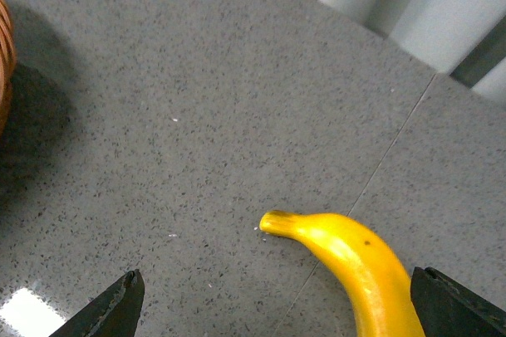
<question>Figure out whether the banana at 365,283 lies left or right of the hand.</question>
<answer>right</answer>
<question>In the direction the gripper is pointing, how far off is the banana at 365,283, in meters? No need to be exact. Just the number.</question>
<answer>0.08</answer>
